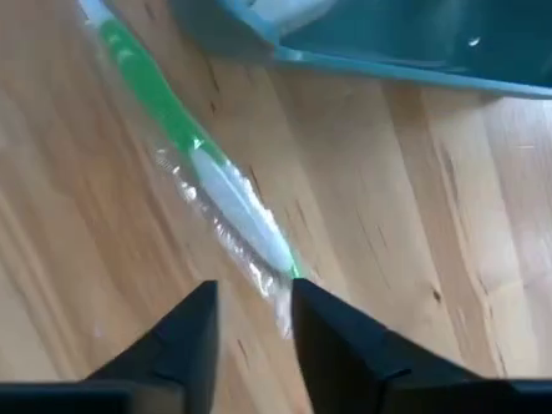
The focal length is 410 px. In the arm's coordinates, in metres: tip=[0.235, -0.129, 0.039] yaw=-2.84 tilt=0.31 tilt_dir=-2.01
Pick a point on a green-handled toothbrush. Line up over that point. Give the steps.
Green-handled toothbrush: pixel (232, 195)
Going straight down, the gripper lands at: (221, 253)
Gap right in the picture ≈ 0.004 m
Gap up in the picture ≈ 0.023 m
Picture right, in the arm's axes = (cos(yaw), sin(yaw)) = (cos(-2.84), sin(-2.84)) = (-0.955, -0.297)
Picture up, in the arm's axes = (-sin(yaw), cos(yaw)) = (0.297, -0.955)
Move = gap right · picture right + gap up · picture up = 0.004 · (-0.955, -0.297) + 0.023 · (0.297, -0.955) = (0.003, -0.023) m
New position = tip + move = (0.235, -0.129) + (0.003, -0.023) = (0.238, -0.152) m
Distance to move = √(0.003² + (-0.023)²) = 0.023 m
Already lined up (within 0.02 m)? 0.023 ≥ 0.02, so no
